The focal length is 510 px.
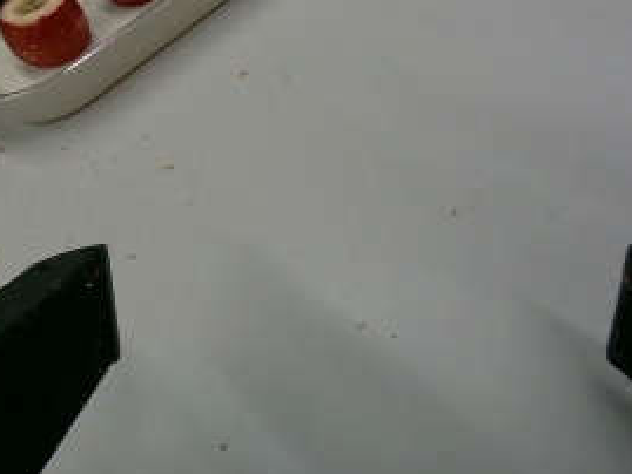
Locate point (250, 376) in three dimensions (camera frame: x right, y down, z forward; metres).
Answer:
(-0.015, 0.032, 0.117)

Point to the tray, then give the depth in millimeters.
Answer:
(172,24), 185 millimeters

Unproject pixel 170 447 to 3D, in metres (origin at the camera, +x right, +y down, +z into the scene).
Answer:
(-0.032, 0.046, 0.111)

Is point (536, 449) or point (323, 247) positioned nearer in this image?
point (536, 449)

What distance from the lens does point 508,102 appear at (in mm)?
148

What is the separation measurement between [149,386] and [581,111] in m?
0.135

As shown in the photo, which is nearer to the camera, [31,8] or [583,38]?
[583,38]

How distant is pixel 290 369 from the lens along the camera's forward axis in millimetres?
116

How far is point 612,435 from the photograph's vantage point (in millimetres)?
98

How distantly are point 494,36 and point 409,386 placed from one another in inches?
4.64

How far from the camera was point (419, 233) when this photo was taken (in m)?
0.129

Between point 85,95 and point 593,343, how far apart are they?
171 millimetres

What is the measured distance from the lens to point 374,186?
0.140 metres

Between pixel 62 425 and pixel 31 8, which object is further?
pixel 31 8

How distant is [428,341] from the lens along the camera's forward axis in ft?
0.374

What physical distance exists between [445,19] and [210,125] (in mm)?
88

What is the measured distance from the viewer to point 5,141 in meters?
0.180

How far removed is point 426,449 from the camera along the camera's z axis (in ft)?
0.335
